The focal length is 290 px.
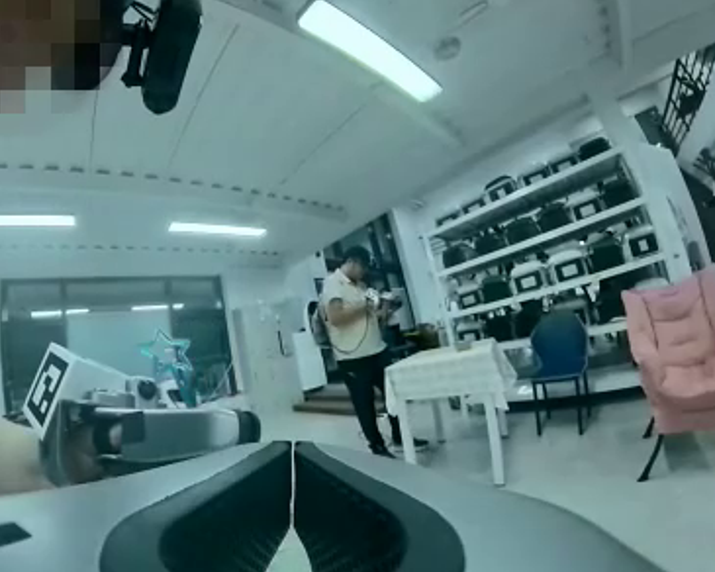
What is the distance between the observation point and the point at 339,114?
241.2cm

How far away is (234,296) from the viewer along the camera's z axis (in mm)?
4755

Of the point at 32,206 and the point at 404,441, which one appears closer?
the point at 404,441

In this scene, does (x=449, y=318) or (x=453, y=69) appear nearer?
(x=453, y=69)

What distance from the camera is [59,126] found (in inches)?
54.35

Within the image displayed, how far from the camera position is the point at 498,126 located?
2953 mm

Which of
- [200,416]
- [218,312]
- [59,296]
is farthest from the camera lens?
[218,312]

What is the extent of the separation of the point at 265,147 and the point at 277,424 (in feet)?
11.270

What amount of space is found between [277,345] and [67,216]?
11.526 ft

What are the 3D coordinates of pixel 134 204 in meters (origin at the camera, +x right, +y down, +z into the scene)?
(-2.467, -0.950, 2.678)

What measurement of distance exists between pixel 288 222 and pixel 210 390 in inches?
117.51

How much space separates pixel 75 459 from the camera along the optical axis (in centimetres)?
12.4

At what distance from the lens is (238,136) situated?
2313mm

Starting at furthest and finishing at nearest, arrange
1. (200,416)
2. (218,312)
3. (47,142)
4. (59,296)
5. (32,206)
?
(218,312)
(59,296)
(32,206)
(47,142)
(200,416)

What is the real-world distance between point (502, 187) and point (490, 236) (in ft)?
1.565

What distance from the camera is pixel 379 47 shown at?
58.27 inches

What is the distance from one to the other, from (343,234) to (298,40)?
3.585 metres

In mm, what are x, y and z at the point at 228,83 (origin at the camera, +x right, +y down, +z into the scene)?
(-874, -1483, 1757)

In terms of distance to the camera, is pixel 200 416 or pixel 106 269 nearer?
pixel 200 416

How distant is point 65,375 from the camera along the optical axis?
0.472 feet

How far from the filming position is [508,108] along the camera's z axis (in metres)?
2.681

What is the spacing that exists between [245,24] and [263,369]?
4303 millimetres

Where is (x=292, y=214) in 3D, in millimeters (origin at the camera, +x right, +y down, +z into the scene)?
(-810, -924, 3660)
